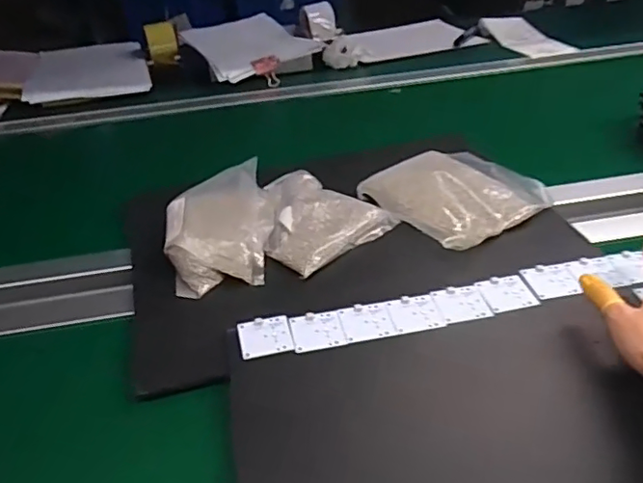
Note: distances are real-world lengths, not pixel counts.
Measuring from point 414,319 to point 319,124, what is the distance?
583 mm

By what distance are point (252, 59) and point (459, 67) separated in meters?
0.398

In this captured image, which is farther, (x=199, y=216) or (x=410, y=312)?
(x=199, y=216)

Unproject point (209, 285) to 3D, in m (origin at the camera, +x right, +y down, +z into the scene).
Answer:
(-0.118, 0.047, 0.596)

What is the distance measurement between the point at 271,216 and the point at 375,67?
1.963 ft

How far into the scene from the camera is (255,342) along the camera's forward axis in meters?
0.519

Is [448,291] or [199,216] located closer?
[448,291]

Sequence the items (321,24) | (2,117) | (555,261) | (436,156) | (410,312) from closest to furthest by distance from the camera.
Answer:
(410,312)
(555,261)
(436,156)
(2,117)
(321,24)

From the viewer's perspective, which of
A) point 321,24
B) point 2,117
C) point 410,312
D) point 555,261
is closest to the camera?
point 410,312

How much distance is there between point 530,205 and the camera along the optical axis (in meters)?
0.665

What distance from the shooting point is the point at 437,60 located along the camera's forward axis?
1.156 m

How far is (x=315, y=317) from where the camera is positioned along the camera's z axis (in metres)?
0.544

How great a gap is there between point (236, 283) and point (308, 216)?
0.118 meters

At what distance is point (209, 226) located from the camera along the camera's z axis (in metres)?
0.620

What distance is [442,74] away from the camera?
1.094 metres

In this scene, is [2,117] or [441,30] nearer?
[2,117]

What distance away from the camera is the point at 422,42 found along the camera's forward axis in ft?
3.861

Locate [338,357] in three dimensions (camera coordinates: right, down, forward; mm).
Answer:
(16, 107, 521)

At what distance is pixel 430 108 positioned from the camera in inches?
42.21

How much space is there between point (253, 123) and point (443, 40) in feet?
1.470

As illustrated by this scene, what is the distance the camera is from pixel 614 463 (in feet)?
1.725

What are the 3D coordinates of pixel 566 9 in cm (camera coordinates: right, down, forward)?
(95.5, -90.6, 227.9)

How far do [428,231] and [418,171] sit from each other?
0.120m
